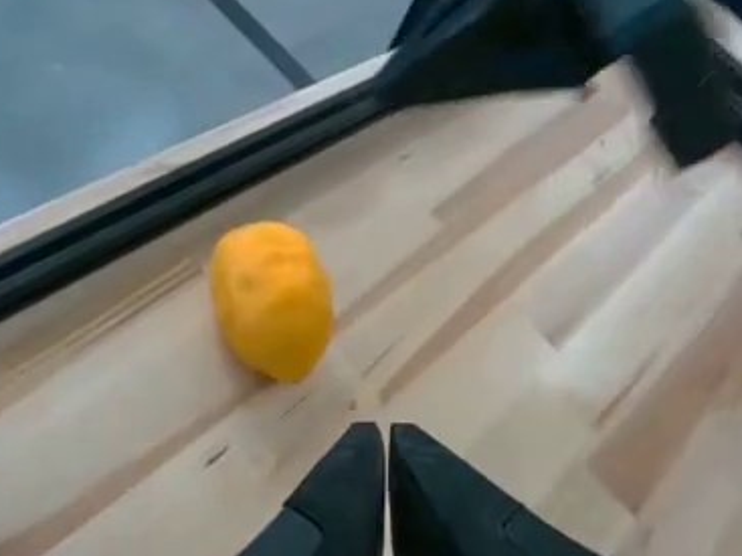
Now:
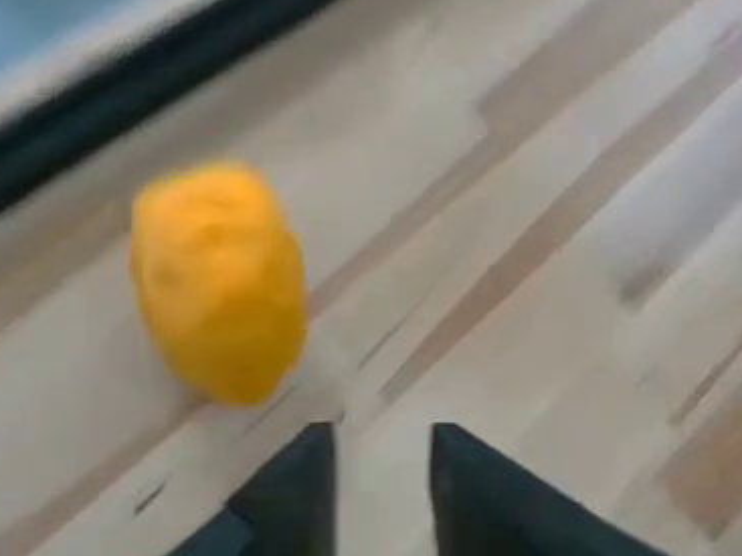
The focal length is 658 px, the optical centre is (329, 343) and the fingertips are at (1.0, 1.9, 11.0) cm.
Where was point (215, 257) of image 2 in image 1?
[280, 269]
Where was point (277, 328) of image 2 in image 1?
[320, 324]
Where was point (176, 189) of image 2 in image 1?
[251, 230]
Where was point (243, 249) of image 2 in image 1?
[298, 267]
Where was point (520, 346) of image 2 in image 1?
[478, 368]
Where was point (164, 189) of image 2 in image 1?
[242, 230]
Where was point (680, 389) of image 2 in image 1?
[597, 404]
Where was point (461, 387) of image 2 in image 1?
[439, 393]
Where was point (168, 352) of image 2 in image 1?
[236, 345]
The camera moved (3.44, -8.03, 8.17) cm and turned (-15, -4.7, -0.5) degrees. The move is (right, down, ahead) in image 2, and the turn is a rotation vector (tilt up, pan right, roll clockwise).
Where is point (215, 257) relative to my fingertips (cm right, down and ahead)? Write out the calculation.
Same point in image 1: (280, 269)
Lens distortion: small
With the camera's turn undone = (280, 269) rotated by (15, 4.7, 0.5) degrees = (334, 85)
Disparity in y = 85 − 257 = -172 px
Pixels from centre = 85 − 343 = -258 px
Depth = (focal length × move down − pixels from centre × move ahead) ÷ disparity = (658 × (-8.03) − (-258) × 8.17) ÷ (-172) = (-5283.74 − (-2107.86)) ÷ (-172) = -3175.88 ÷ (-172) = 18.5 cm
Right of the camera = (x − centre x) × depth ÷ focal length = (215 − 329) × 18.5 ÷ 658 = -3.2 cm
Down from the camera = (y − centre y) × depth ÷ focal length = (257 − 343) × 18.5 ÷ 658 = -2.4 cm
Offset = (right, down, depth) − fingertips = (-3.2, -2.4, 18.5) − (1.0, 1.9, 11.0) = (-4.2, -4.3, 7.5) cm
If I closed now, would that point be between the fingertips? no
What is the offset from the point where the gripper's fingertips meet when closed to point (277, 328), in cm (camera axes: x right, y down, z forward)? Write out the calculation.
Same point in image 1: (320, 324)
Lens distortion: small
With the camera's turn undone = (320, 324) rotated by (15, 4.7, 0.5) degrees = (376, 146)
Disparity in y = 146 − 328 = -182 px
Pixels from centre = 146 − 343 = -197 px
Depth = (focal length × move down − pixels from centre × move ahead) ÷ disparity = (658 × (-8.03) − (-197) × 8.17) ÷ (-182) = (-5283.74 − (-1609.49)) ÷ (-182) = -3674.25 ÷ (-182) = 20.2 cm
Right of the camera = (x − centre x) × depth ÷ focal length = (277 − 329) × 20.2 ÷ 658 = -1.6 cm
Down from the camera = (y − centre y) × depth ÷ focal length = (328 − 343) × 20.2 ÷ 658 = -0.5 cm
Offset = (right, down, depth) − fingertips = (-1.6, -0.5, 20.2) − (1.0, 1.9, 11.0) = (-2.6, -2.4, 9.2) cm
If I closed now, would that point be between the fingertips? no
